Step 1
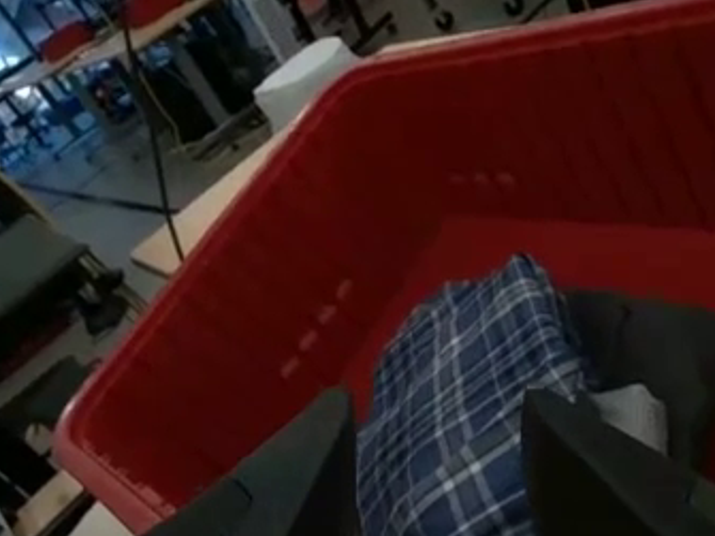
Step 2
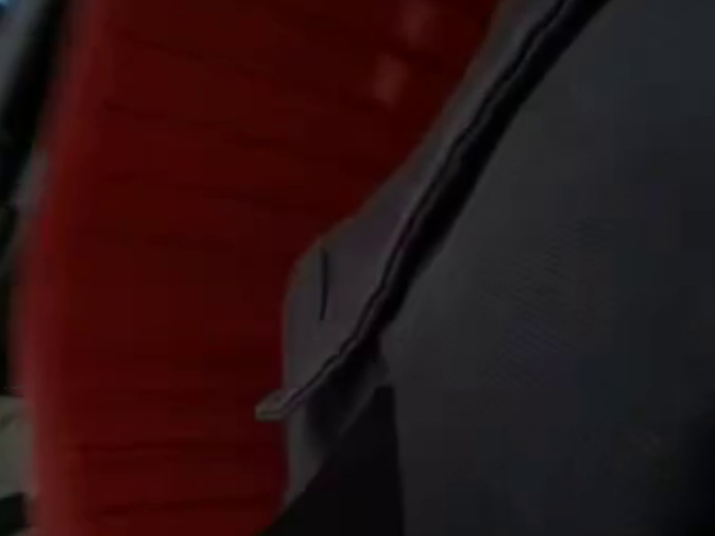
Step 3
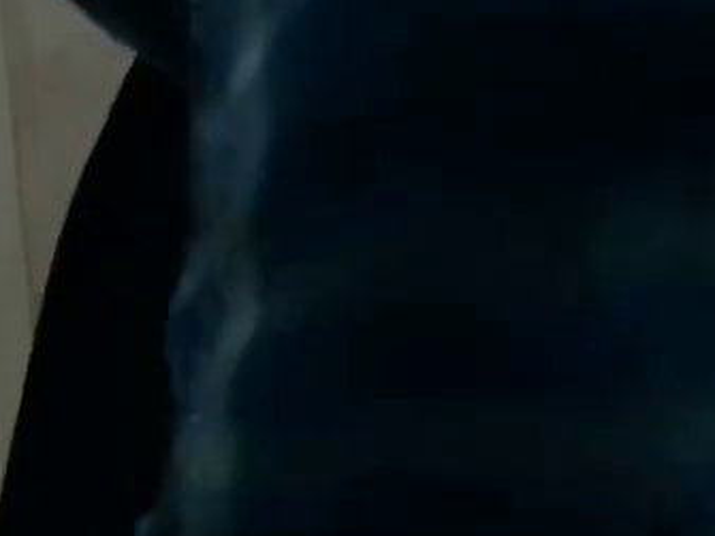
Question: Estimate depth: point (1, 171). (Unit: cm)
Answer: 21.1

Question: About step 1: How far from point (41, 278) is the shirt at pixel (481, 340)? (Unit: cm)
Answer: 83.9

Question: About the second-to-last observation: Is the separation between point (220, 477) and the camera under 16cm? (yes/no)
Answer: No.

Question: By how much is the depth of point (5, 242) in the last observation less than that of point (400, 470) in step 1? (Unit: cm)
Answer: 21.4

